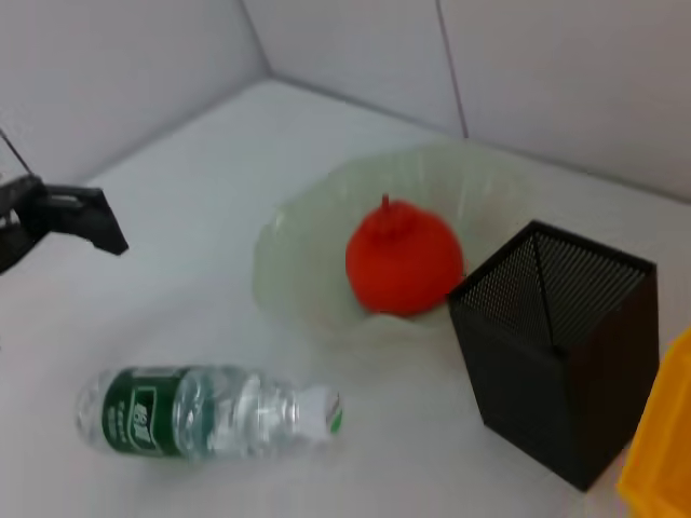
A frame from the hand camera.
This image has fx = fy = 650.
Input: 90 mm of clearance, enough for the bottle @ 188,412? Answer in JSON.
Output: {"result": true}
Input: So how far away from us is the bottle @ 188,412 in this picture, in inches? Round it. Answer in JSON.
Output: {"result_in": 16}
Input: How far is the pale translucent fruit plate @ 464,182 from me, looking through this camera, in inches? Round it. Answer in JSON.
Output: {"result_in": 21}
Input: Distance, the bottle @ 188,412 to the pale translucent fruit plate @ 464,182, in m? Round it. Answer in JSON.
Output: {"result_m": 0.28}
